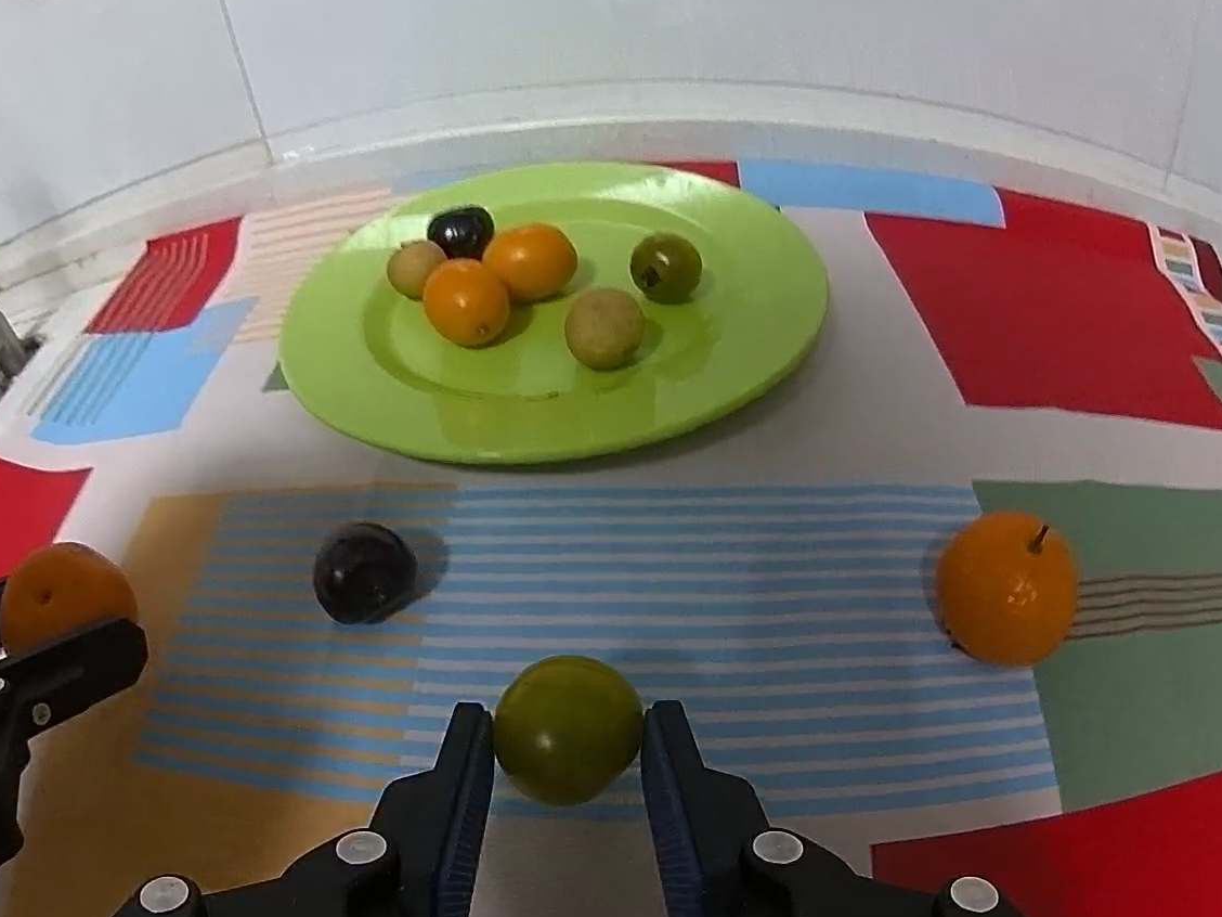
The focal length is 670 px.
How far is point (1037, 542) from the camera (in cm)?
13.0
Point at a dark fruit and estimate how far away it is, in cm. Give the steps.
Pixel: (367, 571)
Edge pixels: (313, 573), (416, 573)
Apparent size = 416 − 313 = 103 px
Real size ≈ 2.8 cm
Distance = focal length × real size / apparent size = 670 × 2.8 / 103 = 18.2 cm
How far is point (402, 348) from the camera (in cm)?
24.9
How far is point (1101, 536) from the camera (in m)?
0.169
